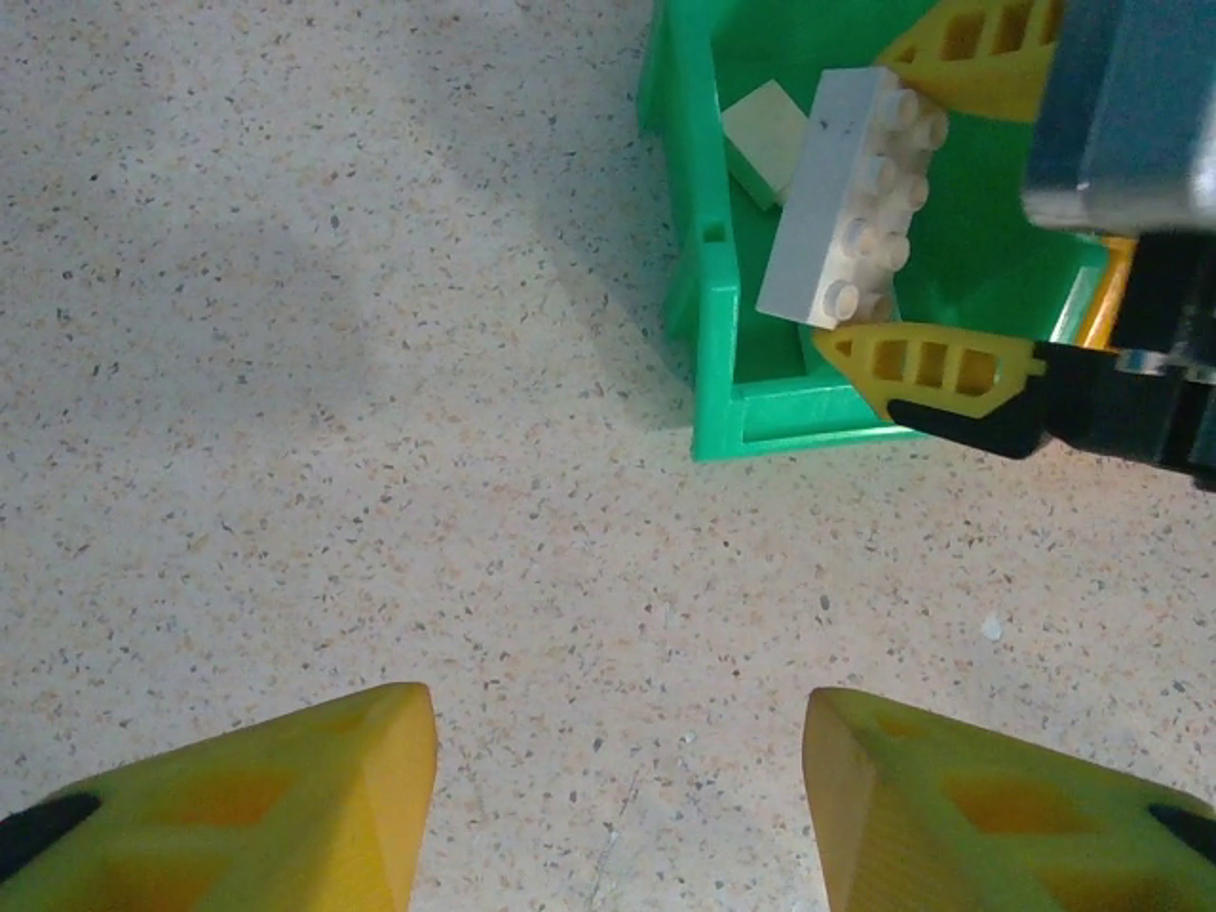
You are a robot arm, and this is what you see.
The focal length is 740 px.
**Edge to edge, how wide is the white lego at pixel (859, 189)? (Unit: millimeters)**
about 34 mm

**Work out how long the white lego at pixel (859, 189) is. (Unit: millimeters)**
about 63 mm

